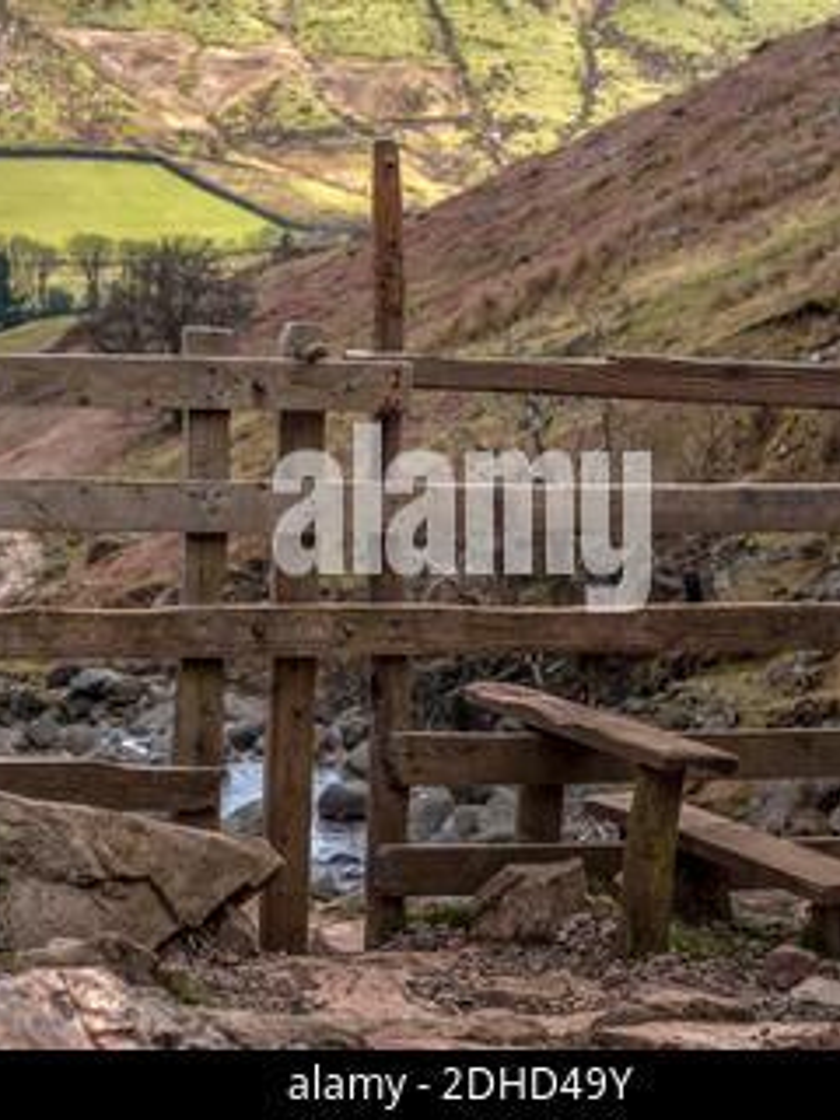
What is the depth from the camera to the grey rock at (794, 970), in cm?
900.8
